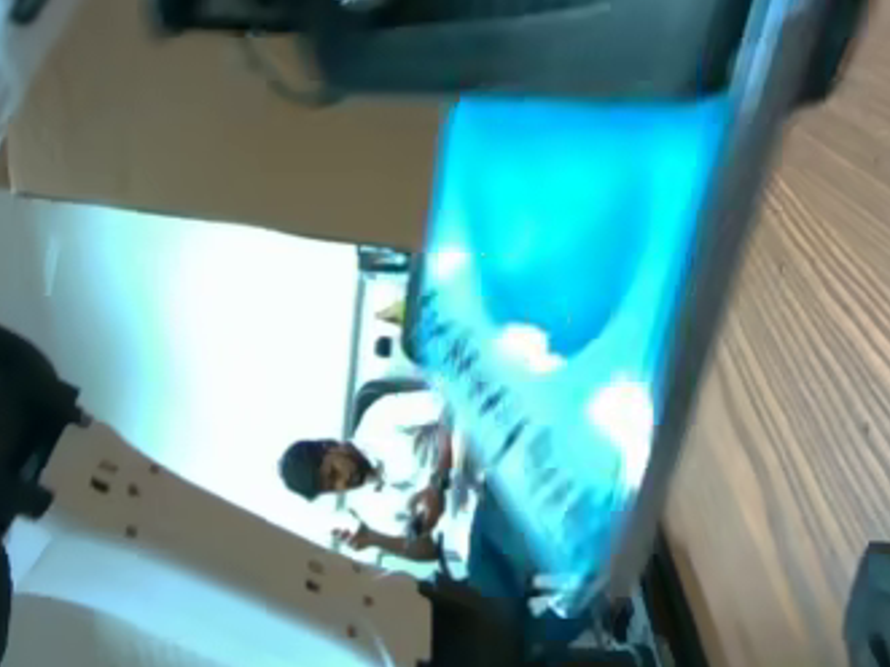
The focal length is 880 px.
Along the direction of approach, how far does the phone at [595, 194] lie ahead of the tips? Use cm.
The phone at [595, 194] is 3.7cm ahead.
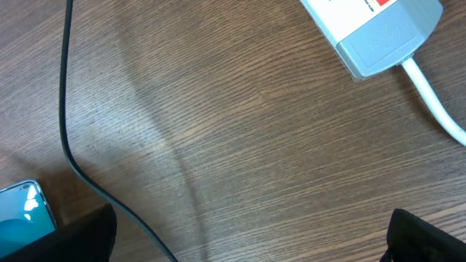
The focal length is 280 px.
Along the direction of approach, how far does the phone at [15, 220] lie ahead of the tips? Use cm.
The phone at [15, 220] is 12.7cm ahead.
